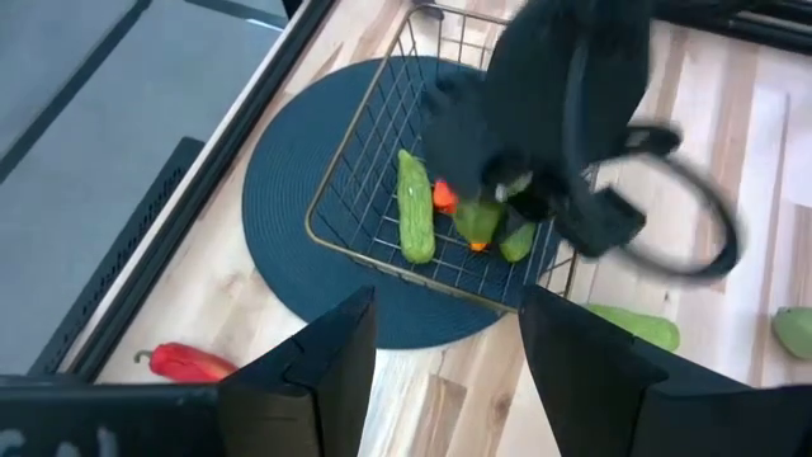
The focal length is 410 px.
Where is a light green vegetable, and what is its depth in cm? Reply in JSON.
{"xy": [412, 178], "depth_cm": 45.2}
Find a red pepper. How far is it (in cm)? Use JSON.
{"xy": [182, 362], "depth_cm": 39.5}
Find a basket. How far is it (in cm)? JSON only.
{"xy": [350, 222], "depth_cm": 47.5}
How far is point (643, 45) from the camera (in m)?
0.14
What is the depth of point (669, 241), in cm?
45.8
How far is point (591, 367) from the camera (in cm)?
7.0
